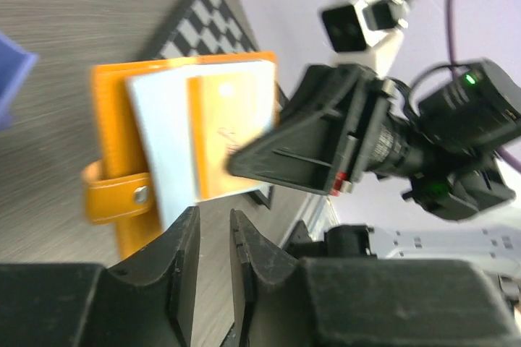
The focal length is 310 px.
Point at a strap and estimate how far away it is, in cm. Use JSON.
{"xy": [111, 204], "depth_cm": 16.3}
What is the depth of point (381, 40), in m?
0.240
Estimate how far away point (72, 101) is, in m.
0.316
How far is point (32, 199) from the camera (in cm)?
26.4
